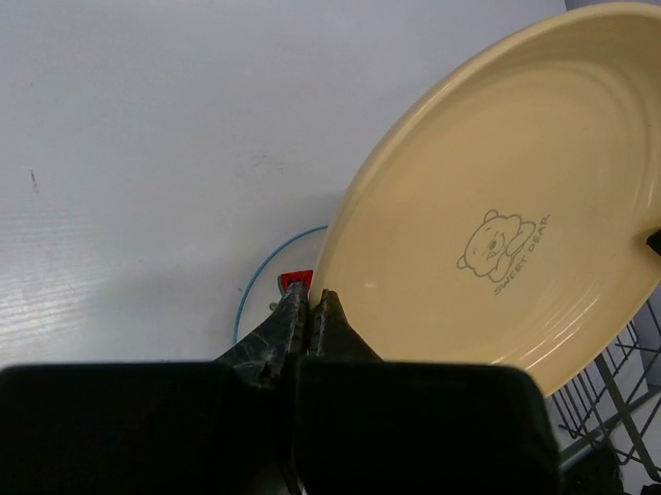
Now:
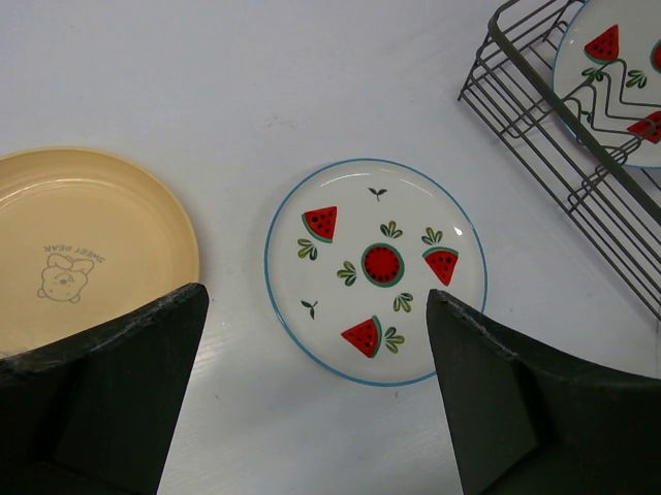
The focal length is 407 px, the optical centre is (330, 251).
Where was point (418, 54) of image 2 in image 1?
hidden
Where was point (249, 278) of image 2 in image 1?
[213, 340]
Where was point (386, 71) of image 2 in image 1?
[384, 126]
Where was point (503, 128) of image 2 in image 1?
hidden
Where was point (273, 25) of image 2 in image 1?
[281, 44]
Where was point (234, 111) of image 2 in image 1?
[224, 141]
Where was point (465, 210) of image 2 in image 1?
hidden
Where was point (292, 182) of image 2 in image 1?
[274, 235]
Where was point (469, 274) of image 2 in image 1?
hidden
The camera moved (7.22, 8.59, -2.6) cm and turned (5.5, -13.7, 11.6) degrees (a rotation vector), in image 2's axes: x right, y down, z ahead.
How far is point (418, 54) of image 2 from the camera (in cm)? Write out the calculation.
Same point in image 1: hidden, so can't triangulate
Depth ≈ 45.7 cm
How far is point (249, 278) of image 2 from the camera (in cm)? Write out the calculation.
Same point in image 1: (213, 340)
Lens distortion: small
Without the rotation = (213, 340) rotated by (-5.5, 13.7, -11.6) degrees = (335, 390)
Shift in y = 390 - 278 = 112 px
Pixels from centre = 390 - 251 = 139 px
Depth = (focal length * move down - pixels from centre * move ahead) / shift = (407 * 8.59 - 139 * (-2.6)) / 112 = (3496.13 - (-361.4)) / 112 = 3857.53 / 112 = 34.4 cm
